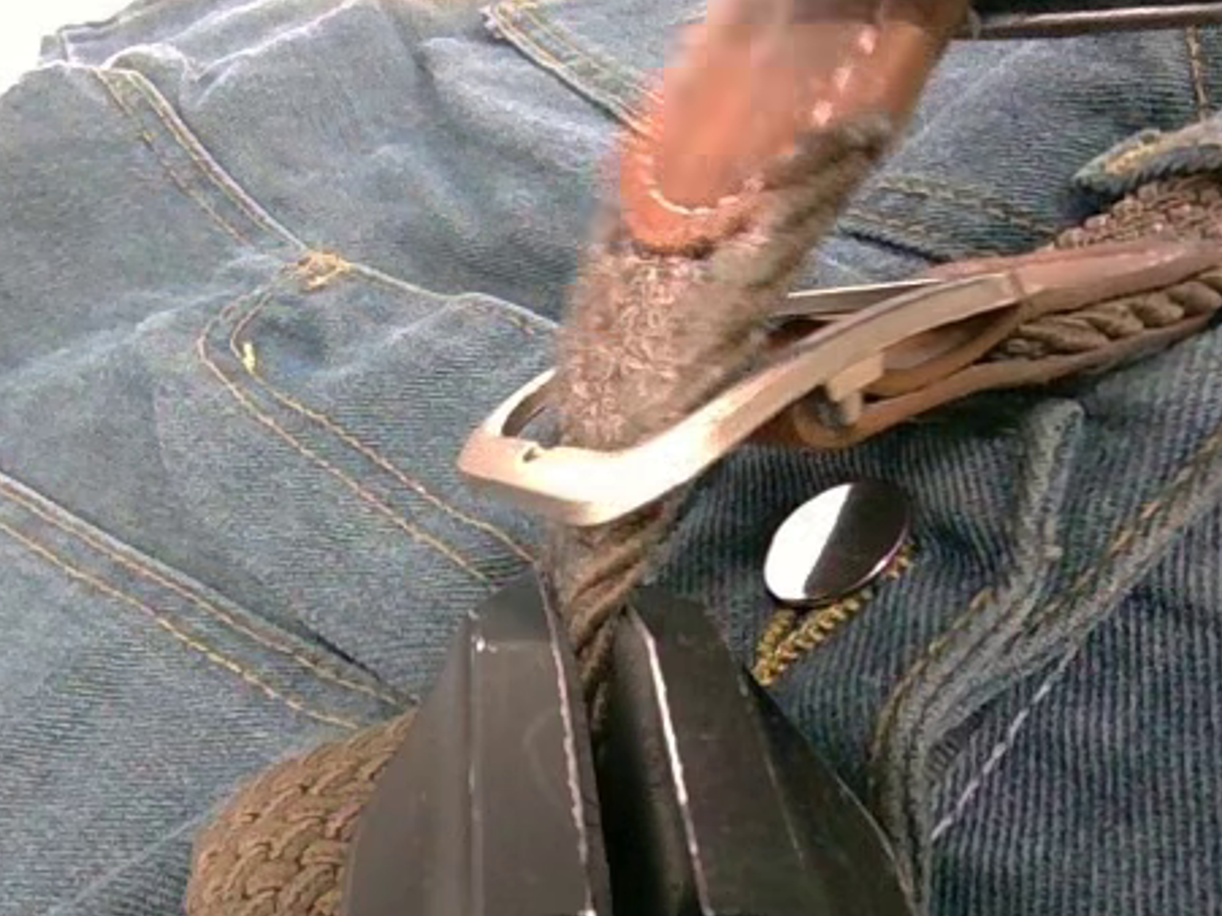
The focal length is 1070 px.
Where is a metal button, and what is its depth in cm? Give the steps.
Pixel: (838, 540)
Edge pixels: (764, 579), (910, 506)
Size in pixels = √((910 - 764)² + (579 - 506)²) = 163 px
Physical size ≈ 1.6 cm
Distance = focal length × physical size / size in pixels = 1070 × 1.6 / 163 = 10.5 cm
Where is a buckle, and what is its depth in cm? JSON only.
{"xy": [711, 407], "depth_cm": 7.5}
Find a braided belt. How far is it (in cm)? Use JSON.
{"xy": [277, 871], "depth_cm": 8.2}
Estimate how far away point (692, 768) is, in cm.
6.7
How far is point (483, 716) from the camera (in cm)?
6.9
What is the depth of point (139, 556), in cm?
16.1
